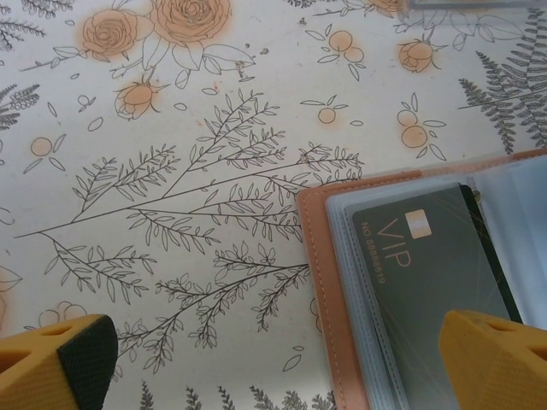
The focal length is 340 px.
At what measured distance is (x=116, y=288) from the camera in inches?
5.56

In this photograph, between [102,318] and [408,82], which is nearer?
[102,318]

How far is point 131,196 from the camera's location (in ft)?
0.490

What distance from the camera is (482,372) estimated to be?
0.249ft

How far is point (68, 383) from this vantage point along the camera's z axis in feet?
0.245

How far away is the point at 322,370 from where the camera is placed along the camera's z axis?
0.138 metres

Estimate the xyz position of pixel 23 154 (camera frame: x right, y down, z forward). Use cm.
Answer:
(-11.2, -2.3, 15.1)

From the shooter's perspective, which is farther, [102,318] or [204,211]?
[204,211]

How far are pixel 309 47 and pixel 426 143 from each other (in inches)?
2.95

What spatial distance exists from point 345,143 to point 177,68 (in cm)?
8.9

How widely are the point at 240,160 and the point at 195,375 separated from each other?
9.3 cm

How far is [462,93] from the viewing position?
0.547 feet

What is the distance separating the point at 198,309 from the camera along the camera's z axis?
0.462 ft

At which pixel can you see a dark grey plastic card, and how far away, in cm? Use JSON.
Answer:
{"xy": [427, 273], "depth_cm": 13.4}

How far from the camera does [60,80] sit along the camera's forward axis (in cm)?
15.9

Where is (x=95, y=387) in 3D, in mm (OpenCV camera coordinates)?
(-45, 47, 85)

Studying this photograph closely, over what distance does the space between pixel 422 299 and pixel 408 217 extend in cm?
3.3

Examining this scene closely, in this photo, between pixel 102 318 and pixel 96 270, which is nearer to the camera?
pixel 102 318
